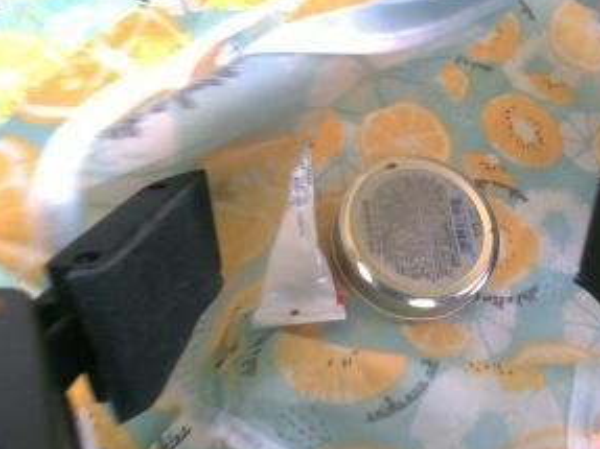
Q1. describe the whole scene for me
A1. A small white tube and a round metal tin with a printed label lie side by side on a light teal fabric printed with orange fruit slices and cursive writing. A black gripper jaw shows on the left, and a bit of another dark part is at the right edge. The fabric is rumpled, with a pale band or fold running across the top left.

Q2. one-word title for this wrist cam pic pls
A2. Citrus

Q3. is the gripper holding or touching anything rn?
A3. It isn't holding anything; the jaws are open, with the one on the left resting on or just above the fabric.

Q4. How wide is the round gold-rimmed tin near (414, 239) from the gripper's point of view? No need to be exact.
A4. roughly 7cm

